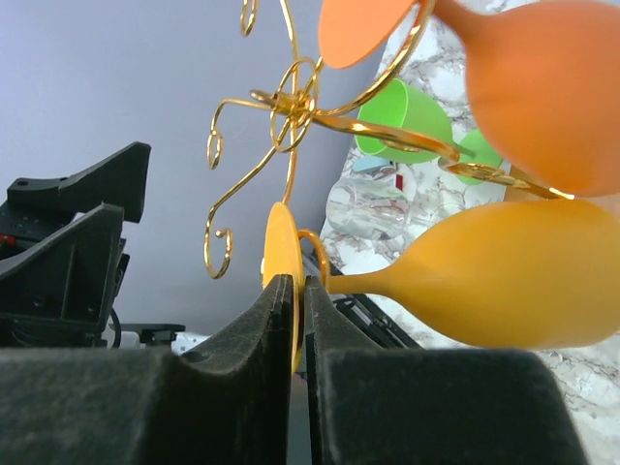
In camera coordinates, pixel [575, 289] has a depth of 16 cm.
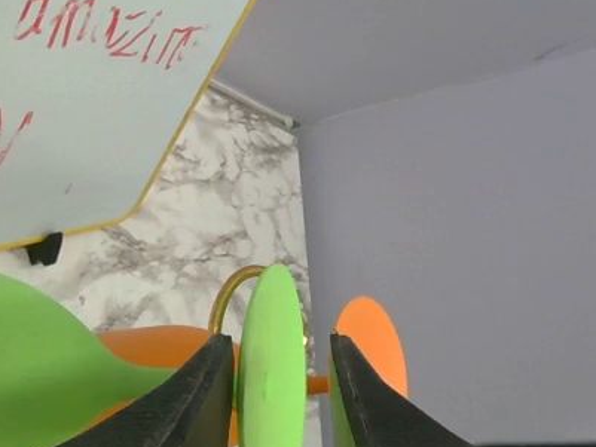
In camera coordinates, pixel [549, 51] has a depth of 82 cm.
